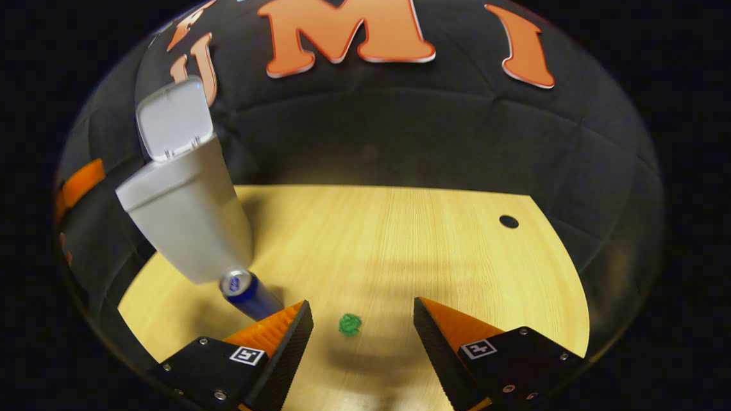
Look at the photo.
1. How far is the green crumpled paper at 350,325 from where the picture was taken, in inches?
9.3 inches
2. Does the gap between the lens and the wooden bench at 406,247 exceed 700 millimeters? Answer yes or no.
No
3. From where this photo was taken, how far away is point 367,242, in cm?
40.3 centimeters
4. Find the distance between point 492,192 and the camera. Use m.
0.543 meters
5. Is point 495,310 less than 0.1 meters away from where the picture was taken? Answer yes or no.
No
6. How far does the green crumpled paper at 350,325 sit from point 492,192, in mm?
559 millimeters
